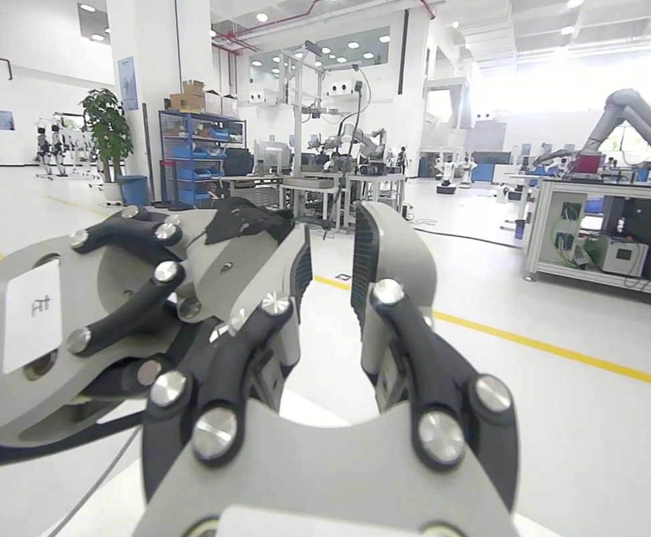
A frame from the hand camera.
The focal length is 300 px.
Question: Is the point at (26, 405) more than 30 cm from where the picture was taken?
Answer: No

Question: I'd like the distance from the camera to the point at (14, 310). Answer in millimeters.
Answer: That's 127 mm.

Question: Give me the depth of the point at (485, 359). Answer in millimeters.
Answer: About 1758 mm from the camera.

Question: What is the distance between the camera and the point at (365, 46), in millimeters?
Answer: It's 6119 mm away.

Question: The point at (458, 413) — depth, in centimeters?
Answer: 6.8 cm, roughly.

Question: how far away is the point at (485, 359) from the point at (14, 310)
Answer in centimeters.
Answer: Approximately 199.0 cm.

